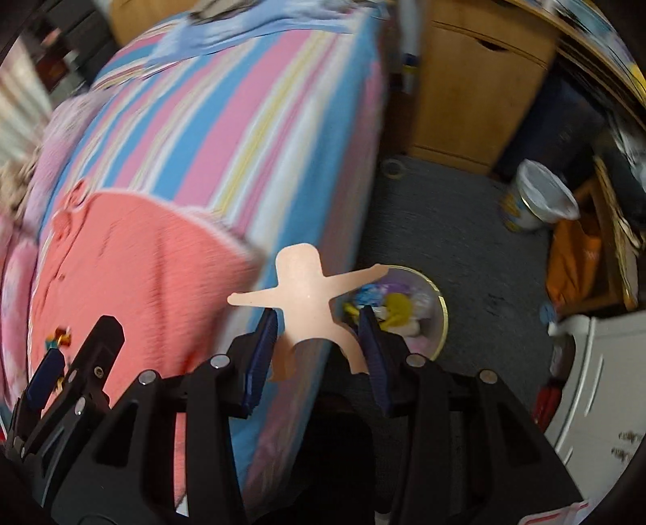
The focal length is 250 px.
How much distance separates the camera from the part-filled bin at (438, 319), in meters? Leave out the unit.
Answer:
0.488
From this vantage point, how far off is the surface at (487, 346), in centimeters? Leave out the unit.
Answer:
63.5
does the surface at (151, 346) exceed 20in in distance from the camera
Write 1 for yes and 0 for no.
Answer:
0
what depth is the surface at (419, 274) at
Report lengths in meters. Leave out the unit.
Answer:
0.504
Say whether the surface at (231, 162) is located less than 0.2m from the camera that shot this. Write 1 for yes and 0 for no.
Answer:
0
